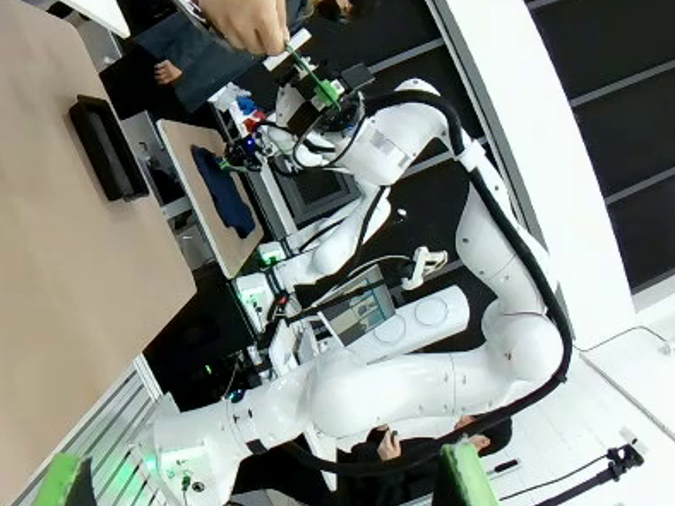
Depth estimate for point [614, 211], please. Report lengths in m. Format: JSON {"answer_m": 4.99}
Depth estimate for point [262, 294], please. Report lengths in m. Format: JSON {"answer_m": 2.22}
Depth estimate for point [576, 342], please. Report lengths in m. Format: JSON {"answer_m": 4.96}
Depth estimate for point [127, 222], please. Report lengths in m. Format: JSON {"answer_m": 0.96}
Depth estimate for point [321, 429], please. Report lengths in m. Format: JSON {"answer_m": 1.00}
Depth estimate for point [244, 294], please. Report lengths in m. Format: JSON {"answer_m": 2.10}
